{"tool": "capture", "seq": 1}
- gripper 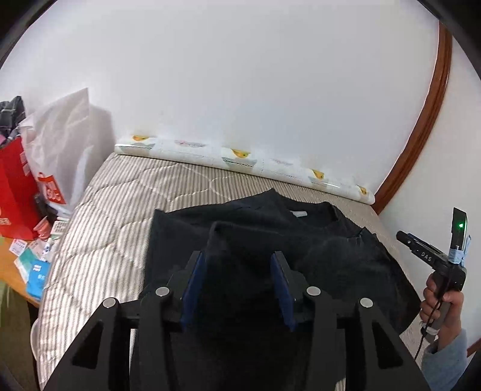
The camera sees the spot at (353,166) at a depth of 54.6 centimetres.
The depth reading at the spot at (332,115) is 41.9 centimetres.
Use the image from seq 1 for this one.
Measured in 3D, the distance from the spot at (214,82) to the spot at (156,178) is 24.1 centimetres.
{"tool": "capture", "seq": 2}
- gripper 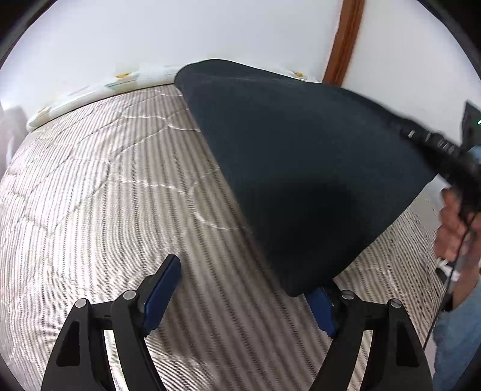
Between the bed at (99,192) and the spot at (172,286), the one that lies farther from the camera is the bed at (99,192).
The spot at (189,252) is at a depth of 12.3 centimetres.
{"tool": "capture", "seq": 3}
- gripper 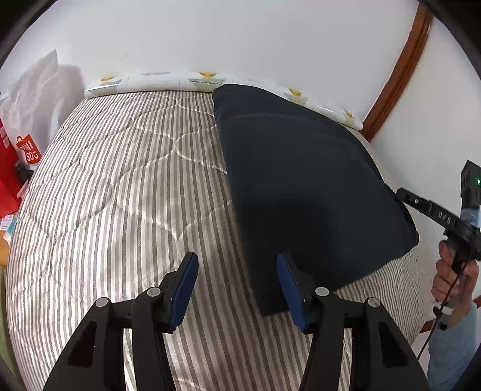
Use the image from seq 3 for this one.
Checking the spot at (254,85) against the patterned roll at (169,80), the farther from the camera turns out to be the spot at (254,85).
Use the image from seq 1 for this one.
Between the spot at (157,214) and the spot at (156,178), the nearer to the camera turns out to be the spot at (157,214).
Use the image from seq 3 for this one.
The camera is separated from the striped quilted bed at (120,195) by 17.8 centimetres.
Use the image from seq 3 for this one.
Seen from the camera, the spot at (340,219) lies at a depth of 16.6 centimetres.
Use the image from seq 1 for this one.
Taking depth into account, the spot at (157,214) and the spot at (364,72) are 62.2 centimetres apart.
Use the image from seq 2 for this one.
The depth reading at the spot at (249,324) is 10.0 centimetres.
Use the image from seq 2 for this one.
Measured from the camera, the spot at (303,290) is 9.0 centimetres away.
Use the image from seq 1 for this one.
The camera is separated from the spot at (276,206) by 34.1 centimetres.
